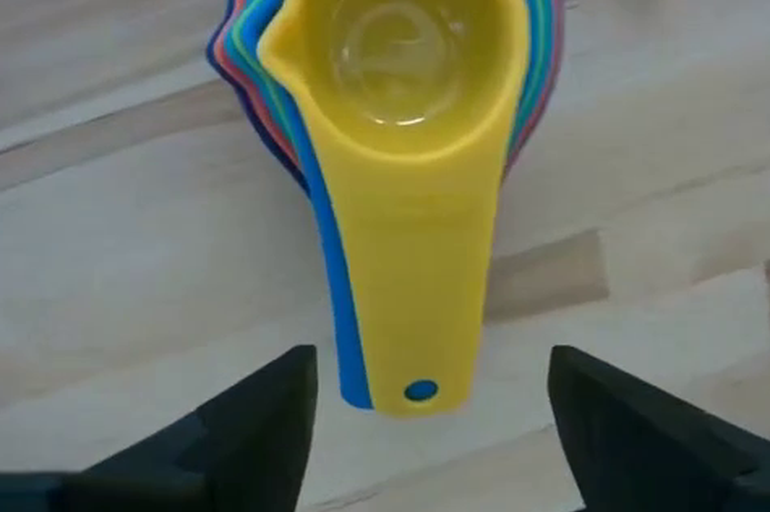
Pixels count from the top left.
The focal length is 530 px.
vertical aim offset for the yellow top cup, gripper frame	up by 62 millimetres
TCP lateral offset to the yellow top cup	left by 9 millimetres
the yellow top cup ahead of fingertips along the gripper's axis	33 millimetres
